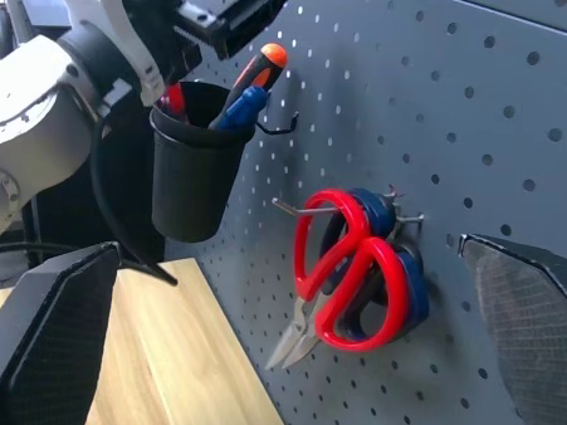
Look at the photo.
est. distance point (145,309) to the black cup at (191,170)	25.2 cm
direct distance point (550,161)–point (492,336)	13.5 cm
lens-to-point (516,28) distance	21.3 cm
depth of the black cup at (191,170)	36.6 cm
point (542,140) depth from viewpoint	20.9 cm
farther target (point (550,161), point (145,309))	point (145,309)
est. distance point (270,171) to point (454,5)	21.4 cm
